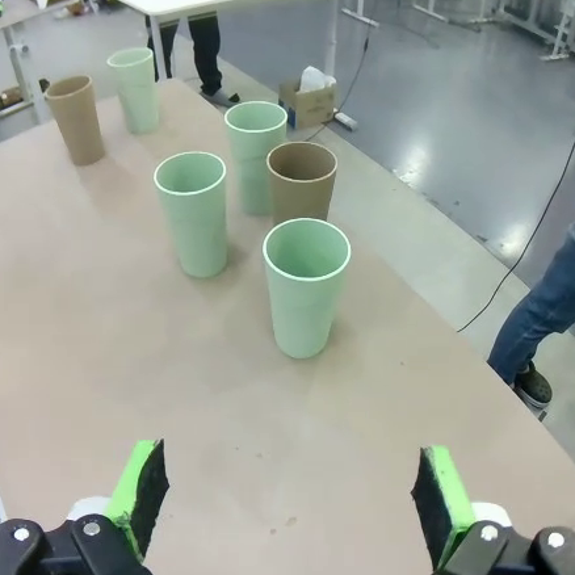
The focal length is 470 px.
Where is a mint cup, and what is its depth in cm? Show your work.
Position in the image: (305, 250)
Opposite edges: (268, 288), (341, 288)
Apparent size = 341 − 268 = 73 px
Actual size ≈ 7.5 cm
Distance from the camera = focal length × actual size ÷ apparent size = 470 × 7.5 ÷ 73 = 48.3 cm
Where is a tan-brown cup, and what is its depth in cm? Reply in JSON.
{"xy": [71, 101], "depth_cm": 72.1}
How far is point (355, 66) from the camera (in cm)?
311.3
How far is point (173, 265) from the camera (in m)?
0.674
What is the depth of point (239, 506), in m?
0.466
